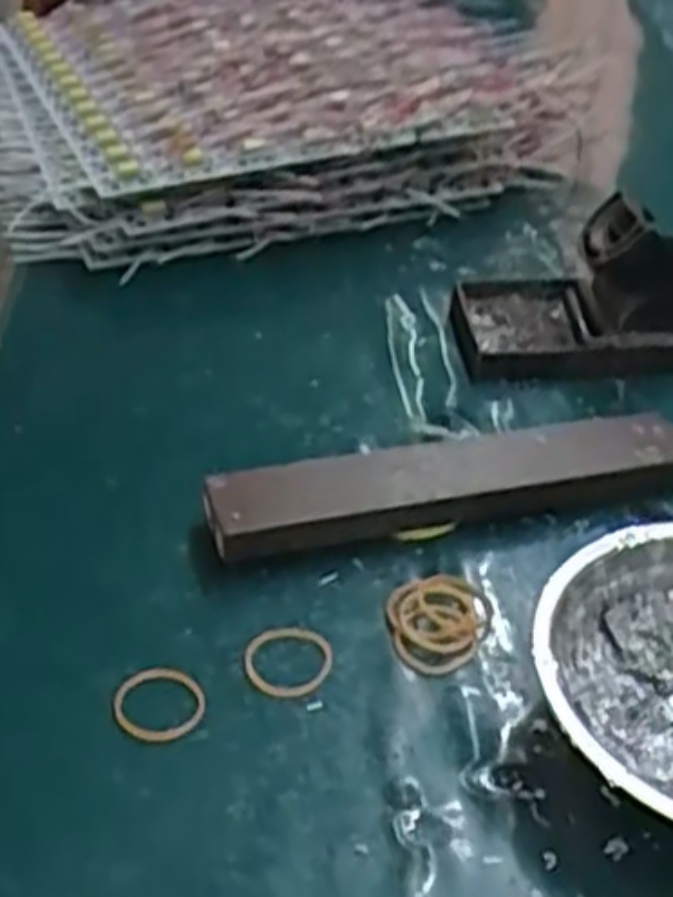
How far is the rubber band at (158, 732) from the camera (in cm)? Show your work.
Edge pixels: (111, 705), (206, 705)
Actual size ≈ 3.2 cm
Size in the image = 206 - 111 = 95 px
Focal length ≈ 1140 px
Depth = focal length · actual size / size in the image = 1140 · 3.2 / 95 = 38.4 cm
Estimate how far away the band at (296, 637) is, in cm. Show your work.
Edge pixels: (242, 662), (333, 662)
Actual size ≈ 3.2 cm
Size in the image = 333 - 242 = 91 px
Depth = focal length · actual size / size in the image = 1140 · 3.2 / 91 = 40.1 cm
